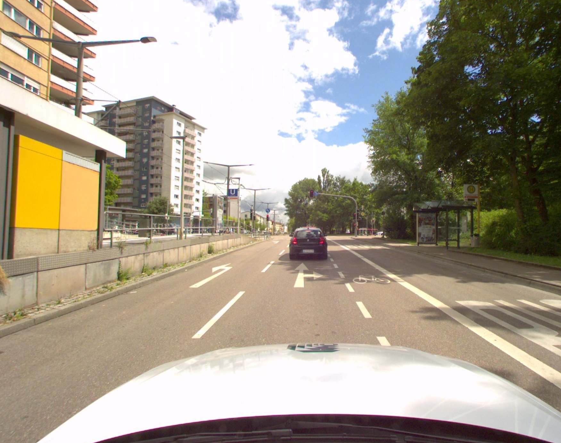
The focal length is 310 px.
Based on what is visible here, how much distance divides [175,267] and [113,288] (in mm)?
3414

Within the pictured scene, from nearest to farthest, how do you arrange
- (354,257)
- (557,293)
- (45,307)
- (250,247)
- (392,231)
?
(45,307)
(557,293)
(354,257)
(250,247)
(392,231)

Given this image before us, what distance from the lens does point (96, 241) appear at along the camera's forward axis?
7523 mm

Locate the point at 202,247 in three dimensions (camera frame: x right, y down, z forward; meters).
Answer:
(-3.47, 1.16, 14.54)

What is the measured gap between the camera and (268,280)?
8.73 m

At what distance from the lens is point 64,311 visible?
5.84 metres

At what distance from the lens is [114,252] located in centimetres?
821

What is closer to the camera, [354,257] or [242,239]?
[354,257]

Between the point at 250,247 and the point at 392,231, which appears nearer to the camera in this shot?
the point at 250,247

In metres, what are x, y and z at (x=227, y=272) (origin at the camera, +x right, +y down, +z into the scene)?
(-1.68, 1.66, 10.36)

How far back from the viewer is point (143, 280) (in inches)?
336

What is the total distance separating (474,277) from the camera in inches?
327

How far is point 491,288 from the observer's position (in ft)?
22.3

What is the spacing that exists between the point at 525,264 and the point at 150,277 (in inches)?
462

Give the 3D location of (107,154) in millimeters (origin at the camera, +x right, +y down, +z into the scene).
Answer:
(-4213, -1634, 8157)

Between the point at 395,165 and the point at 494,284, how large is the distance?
19.1 m

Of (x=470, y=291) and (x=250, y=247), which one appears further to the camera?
(x=250, y=247)

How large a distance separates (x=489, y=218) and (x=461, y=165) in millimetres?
7658

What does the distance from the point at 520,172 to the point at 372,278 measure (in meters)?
14.5

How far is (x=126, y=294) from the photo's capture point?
7.38 m

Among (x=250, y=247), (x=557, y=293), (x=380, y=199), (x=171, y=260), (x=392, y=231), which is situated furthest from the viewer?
(x=392, y=231)

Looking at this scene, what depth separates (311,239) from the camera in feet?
43.6

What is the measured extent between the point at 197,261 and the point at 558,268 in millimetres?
12354
